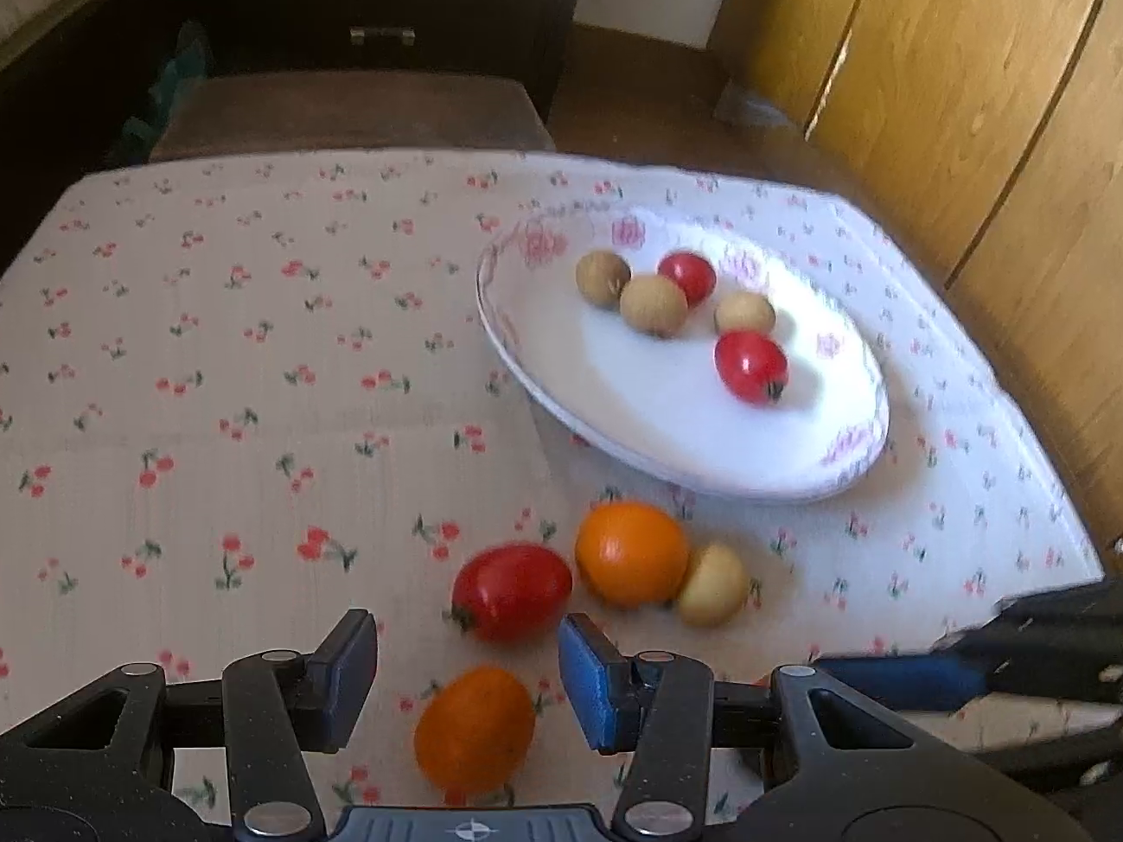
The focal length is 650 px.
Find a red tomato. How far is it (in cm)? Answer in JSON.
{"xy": [513, 590], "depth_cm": 17.6}
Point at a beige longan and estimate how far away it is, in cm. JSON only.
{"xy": [712, 583], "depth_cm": 18.8}
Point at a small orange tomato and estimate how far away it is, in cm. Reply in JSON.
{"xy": [474, 742], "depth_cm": 14.7}
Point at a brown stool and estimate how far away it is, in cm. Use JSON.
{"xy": [352, 110], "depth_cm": 40.0}
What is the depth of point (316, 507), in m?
0.206
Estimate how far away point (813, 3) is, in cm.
78.0
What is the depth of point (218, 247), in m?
0.289
